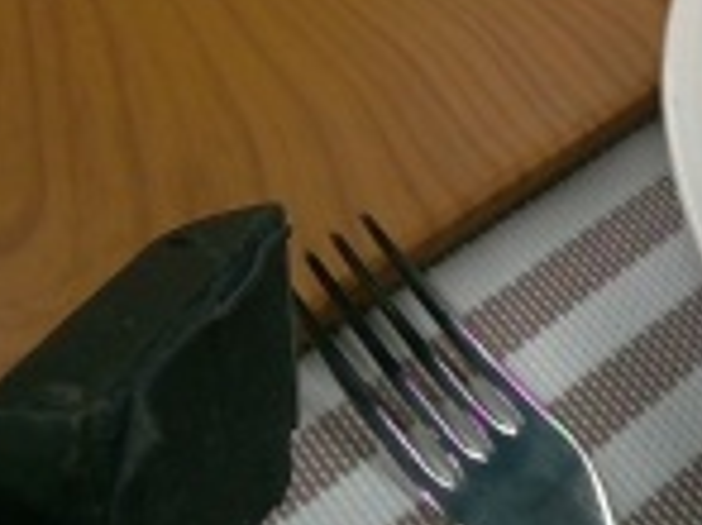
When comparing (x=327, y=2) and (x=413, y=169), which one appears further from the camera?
(x=327, y=2)

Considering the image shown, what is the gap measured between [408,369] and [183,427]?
0.343 feet

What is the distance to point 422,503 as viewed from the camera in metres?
0.166

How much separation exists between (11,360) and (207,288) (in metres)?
0.116

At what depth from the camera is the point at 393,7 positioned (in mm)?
221

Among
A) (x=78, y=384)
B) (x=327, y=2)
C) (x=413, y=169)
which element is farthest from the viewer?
(x=327, y=2)

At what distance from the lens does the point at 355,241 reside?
7.49 inches

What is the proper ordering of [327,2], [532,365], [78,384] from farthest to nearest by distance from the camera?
[327,2] > [532,365] > [78,384]

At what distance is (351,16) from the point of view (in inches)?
8.69

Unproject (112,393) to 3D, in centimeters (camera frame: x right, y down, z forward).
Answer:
(-1.4, 0.8, 7.1)

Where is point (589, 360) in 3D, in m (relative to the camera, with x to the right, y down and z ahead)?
(0.040, 0.017, 0.172)

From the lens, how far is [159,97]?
0.217 metres

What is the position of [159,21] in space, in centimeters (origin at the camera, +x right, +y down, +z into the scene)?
(-3.8, -5.1, 22.9)

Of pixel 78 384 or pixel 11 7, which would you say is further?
pixel 11 7

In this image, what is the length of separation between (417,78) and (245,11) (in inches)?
1.68

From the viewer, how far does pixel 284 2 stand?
22.6cm

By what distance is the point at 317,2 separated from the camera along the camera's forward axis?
0.225m

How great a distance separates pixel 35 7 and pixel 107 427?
7.34 inches

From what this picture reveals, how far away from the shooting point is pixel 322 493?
0.170 metres

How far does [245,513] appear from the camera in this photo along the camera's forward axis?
0.086 meters

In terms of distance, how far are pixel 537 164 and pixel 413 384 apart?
43mm

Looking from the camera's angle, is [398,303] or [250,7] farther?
[250,7]

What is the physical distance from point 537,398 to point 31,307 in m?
0.088
